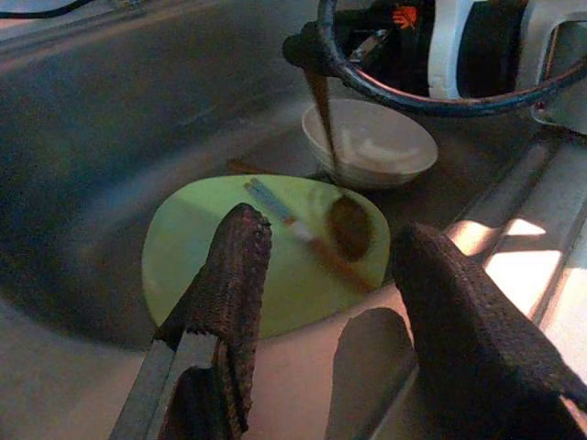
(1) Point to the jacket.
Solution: I can't find the jacket in this picture.
(2) Locate a brown spoon and estimate the distance from the camera (m).
Solution: (348, 226), 0.341 m
(3) Give the 3D distance separating the white bowl at (369, 143) and point (136, 261).
Solution: 0.270 m
(4) From where this photo was taken, how far away is point (352, 231)?
Solution: 0.337 m
